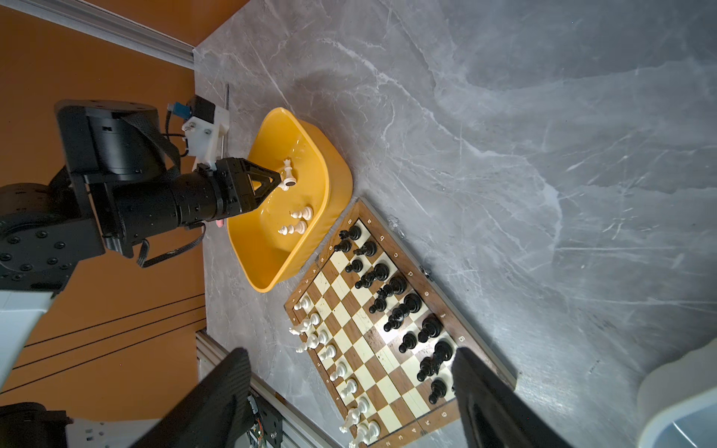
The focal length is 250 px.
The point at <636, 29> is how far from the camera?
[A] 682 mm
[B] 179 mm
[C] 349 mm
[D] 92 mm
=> B
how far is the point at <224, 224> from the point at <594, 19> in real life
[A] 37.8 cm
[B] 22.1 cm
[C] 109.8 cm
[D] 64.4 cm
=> D
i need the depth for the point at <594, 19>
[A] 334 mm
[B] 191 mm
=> B
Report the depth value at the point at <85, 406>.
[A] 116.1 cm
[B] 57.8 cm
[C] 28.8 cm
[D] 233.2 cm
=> B
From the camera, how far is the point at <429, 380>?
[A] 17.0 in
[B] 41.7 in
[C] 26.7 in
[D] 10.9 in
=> D
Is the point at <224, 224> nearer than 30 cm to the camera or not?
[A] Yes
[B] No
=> B
